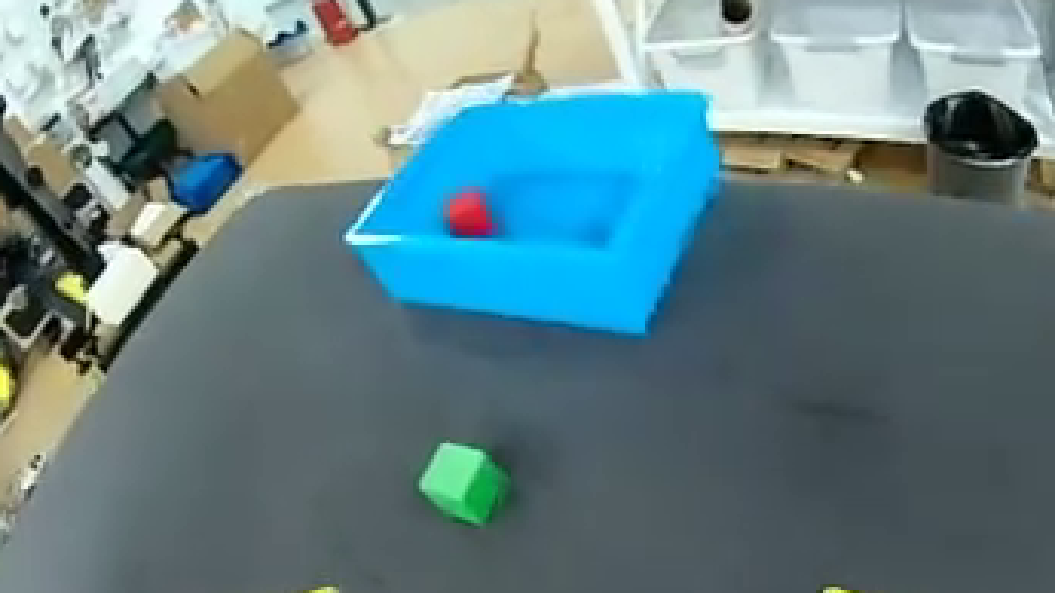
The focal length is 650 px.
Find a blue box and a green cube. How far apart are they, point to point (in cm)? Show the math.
Blue box: pixel (600, 181), depth ≈ 49.3 cm
Green cube: pixel (466, 484), depth ≈ 32.4 cm
Offset in the image plane ≈ 21.8 cm
Depth offset = 49.3 − 32.4 = 16.9 cm
Straight-line distance = √(offset in the image plane² + depth offset²) = √(21.8² + 16.9²) = 27.6 cm
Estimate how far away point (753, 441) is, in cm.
32.0
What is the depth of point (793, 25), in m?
1.300
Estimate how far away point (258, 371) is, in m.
0.490
